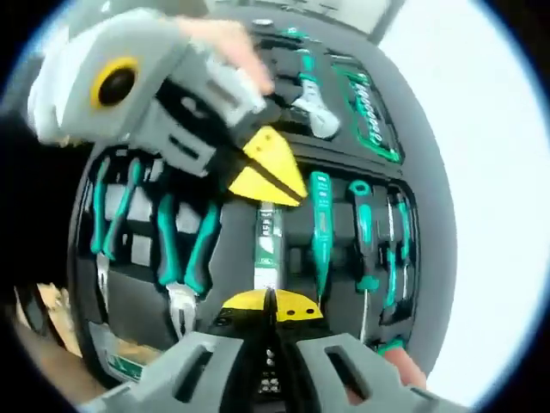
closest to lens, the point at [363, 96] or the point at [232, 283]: the point at [232, 283]
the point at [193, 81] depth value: 0.082 m
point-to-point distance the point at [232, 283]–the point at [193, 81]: 0.137 m
